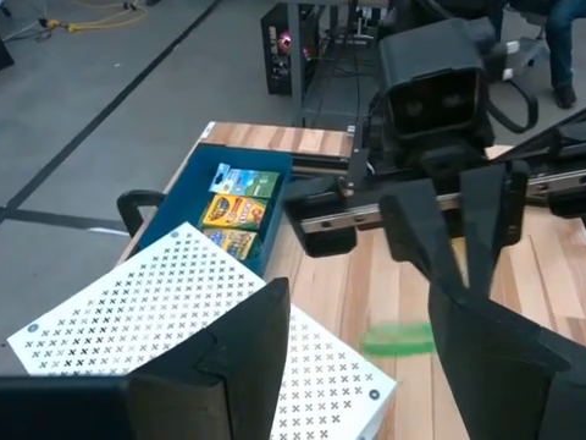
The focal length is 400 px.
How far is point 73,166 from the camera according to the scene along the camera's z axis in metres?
2.309

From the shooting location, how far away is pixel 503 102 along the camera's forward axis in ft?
8.386

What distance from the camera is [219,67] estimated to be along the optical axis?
307.2cm

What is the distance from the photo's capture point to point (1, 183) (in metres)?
2.241

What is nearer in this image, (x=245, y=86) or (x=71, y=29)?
(x=245, y=86)

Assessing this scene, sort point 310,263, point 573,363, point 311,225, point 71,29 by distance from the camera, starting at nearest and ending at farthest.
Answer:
point 573,363
point 311,225
point 310,263
point 71,29

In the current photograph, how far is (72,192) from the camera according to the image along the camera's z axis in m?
2.153

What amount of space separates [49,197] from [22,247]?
1.108 ft

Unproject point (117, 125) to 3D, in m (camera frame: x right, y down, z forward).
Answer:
(-1.094, -0.595, 2.583)

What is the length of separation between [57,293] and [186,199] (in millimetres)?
1296

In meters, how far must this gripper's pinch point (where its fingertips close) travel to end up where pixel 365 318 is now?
0.473

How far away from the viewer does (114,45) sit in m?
3.459

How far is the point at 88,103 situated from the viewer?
9.200 feet

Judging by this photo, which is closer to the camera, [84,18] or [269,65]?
[269,65]

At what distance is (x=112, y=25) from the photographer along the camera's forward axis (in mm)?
3807

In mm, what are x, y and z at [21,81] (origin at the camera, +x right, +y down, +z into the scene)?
(-1995, -1023, 3086)

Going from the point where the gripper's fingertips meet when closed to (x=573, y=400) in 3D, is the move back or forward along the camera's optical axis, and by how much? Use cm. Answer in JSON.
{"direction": "back", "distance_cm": 5.8}

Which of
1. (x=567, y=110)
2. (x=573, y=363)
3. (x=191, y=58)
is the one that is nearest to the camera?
(x=573, y=363)

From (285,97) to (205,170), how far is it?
2.064 m

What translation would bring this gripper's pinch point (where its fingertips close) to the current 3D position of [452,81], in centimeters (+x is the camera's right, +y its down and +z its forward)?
(5.6, -8.6, 7.3)

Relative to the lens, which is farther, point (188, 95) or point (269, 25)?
point (188, 95)

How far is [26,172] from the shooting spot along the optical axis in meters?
2.299

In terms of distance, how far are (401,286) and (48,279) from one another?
5.487 ft

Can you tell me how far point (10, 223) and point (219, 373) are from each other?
2.376 metres

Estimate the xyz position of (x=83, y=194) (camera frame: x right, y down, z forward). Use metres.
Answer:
(-1.074, -0.129, 2.130)

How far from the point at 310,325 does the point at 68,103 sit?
300.0 cm

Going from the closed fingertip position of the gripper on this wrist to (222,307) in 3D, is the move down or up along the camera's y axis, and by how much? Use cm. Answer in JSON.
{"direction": "down", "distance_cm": 7.3}
